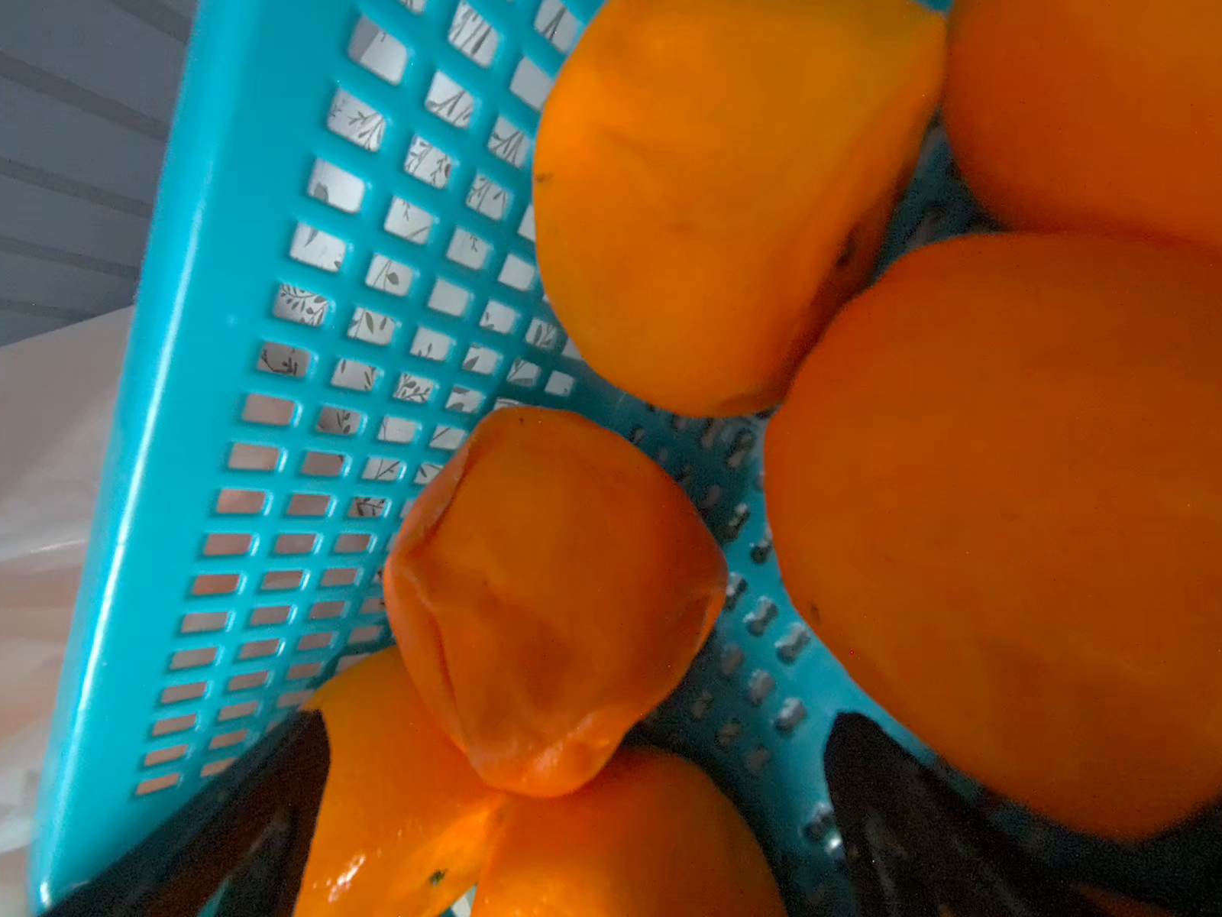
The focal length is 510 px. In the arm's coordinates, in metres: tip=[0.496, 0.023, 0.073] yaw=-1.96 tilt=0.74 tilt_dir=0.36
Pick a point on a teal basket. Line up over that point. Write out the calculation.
Teal basket: at (347, 319)
Where the gripper would land: (585, 743)
Error right in the picture ≈ -0.037 m
Error up in the picture ≈ 0.074 m
Picture right, in the arm's axes = (cos(yaw), sin(yaw)) = (cos(-1.96), sin(-1.96)) = (-0.379, -0.925)
Picture up, in the arm's axes = (-sin(yaw), cos(yaw)) = (0.925, -0.379)
Move = error right × picture right + error up × picture up = -0.037 × (-0.379, -0.925) + 0.074 × (0.925, -0.379) = (0.082, 0.006) m
Target = tip + move = (0.496, 0.023) + (0.082, 0.006) = (0.578, 0.029) m
Length of the move = √(0.082² + 0.006²) = 0.082 m
Lined up already (within 0.02 m)? 0.082 ≥ 0.02, so no
